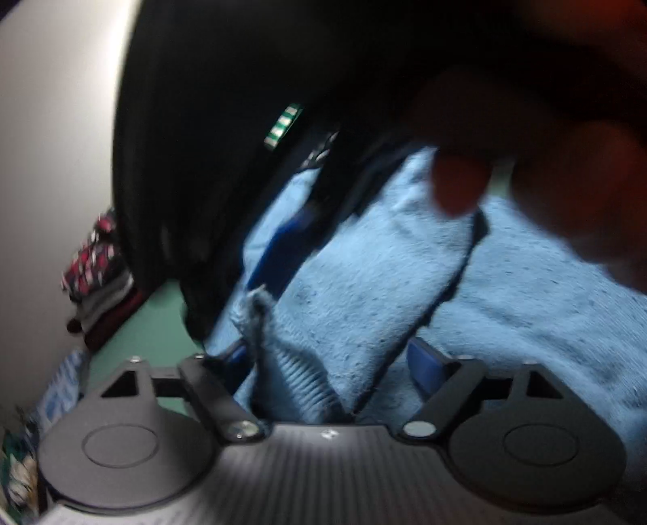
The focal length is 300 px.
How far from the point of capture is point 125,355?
31.4 cm

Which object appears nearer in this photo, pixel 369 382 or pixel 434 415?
pixel 434 415

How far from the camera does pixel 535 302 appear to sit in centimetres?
15.6

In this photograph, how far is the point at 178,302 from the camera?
1.122ft

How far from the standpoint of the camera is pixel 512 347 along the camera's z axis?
0.14m

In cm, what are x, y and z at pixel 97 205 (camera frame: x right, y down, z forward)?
(-54.0, -14.4, 52.3)

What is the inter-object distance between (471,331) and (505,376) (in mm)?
80

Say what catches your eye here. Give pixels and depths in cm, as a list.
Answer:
- sleeve [364, 282]: 21.2 cm

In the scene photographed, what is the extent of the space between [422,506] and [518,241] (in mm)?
207

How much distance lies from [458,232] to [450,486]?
0.651ft

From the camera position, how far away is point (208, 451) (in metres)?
0.05

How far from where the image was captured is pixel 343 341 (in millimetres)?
182

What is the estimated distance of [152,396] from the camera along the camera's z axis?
0.07m

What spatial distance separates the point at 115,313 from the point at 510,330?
50.9 centimetres

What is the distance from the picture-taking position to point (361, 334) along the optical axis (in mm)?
180

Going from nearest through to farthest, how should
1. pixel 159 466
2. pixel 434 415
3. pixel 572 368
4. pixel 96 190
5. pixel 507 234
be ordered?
pixel 159 466 → pixel 434 415 → pixel 572 368 → pixel 507 234 → pixel 96 190

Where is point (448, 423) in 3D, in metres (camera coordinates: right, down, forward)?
(0.028, 0.038, 0.062)

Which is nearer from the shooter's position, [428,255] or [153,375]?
[153,375]
